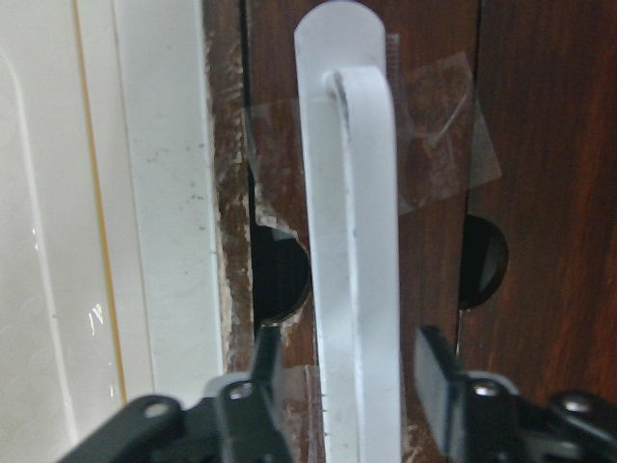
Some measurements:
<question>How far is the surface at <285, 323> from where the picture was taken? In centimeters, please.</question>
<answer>17.0</answer>
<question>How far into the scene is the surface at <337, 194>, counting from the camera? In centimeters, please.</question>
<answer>14.8</answer>
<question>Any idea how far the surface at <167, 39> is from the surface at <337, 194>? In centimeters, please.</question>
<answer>7.5</answer>
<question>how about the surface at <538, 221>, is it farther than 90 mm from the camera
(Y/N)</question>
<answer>Y</answer>
